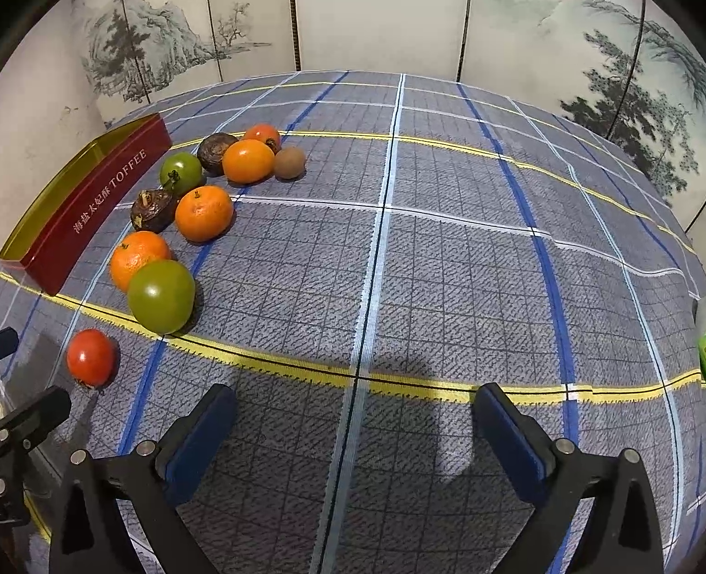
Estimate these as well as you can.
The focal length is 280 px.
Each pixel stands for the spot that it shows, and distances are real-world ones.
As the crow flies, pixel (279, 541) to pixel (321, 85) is 512 millimeters.
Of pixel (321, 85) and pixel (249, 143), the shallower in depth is pixel (249, 143).
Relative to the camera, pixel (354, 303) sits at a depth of 136 millimeters.
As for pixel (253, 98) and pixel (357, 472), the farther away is pixel (253, 98).
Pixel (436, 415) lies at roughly 105 millimeters from the camera.
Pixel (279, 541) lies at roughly 73 millimeters from the camera.
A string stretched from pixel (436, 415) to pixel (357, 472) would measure 40 millimeters.
